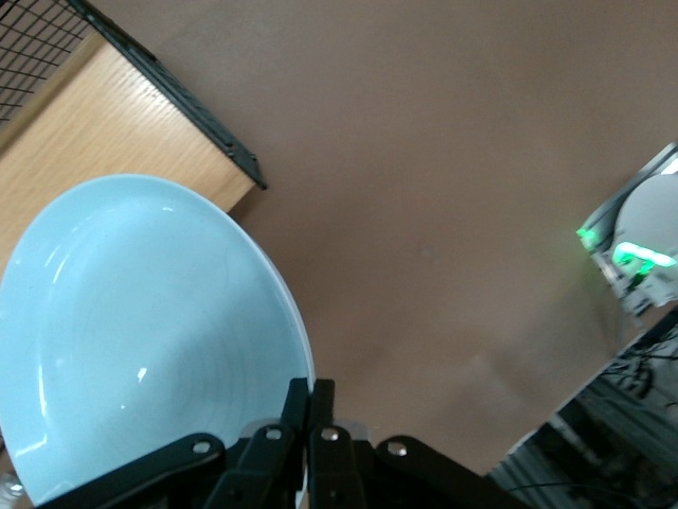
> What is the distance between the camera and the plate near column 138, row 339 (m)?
That's 0.208 metres.
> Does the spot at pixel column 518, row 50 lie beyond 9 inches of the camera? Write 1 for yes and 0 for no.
1
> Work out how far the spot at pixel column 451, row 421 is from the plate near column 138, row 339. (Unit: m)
I get 0.595 metres.
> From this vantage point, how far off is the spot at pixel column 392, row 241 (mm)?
Roughly 556 millimetres.
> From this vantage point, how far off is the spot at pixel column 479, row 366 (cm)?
Roughly 65.5 centimetres.
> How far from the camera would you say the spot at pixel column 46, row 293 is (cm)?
About 20.5 centimetres.
